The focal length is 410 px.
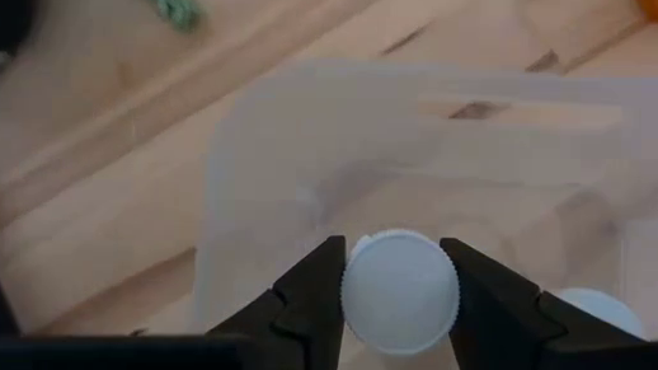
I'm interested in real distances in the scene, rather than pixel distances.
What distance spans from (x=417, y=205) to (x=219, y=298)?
0.09m

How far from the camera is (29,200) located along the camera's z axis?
7.72 inches

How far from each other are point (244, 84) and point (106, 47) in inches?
2.76

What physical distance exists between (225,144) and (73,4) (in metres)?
0.10

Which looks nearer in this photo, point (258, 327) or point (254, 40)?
point (258, 327)

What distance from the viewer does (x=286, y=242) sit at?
174 mm

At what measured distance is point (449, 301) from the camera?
86 mm

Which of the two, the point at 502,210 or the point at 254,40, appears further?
the point at 254,40

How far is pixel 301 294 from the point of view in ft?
0.24

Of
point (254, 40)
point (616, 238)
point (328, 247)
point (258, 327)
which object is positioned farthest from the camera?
point (254, 40)

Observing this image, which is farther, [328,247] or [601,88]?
[601,88]

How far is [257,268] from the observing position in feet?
0.57

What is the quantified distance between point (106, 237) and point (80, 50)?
89 mm

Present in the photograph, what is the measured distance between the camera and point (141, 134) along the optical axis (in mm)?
192

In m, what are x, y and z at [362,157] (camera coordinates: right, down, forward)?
(0.015, -0.012, 0.175)

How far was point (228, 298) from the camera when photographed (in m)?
0.17

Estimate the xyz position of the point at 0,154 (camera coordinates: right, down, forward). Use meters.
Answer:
(-0.152, -0.014, 0.201)

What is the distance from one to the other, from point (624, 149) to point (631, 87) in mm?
27

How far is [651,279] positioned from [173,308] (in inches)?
7.75

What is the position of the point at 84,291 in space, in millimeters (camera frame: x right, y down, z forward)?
(-107, 47, 187)

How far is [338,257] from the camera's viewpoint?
0.09 m

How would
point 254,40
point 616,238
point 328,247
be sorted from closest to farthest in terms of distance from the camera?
point 328,247 → point 616,238 → point 254,40

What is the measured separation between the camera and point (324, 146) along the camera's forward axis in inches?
6.97
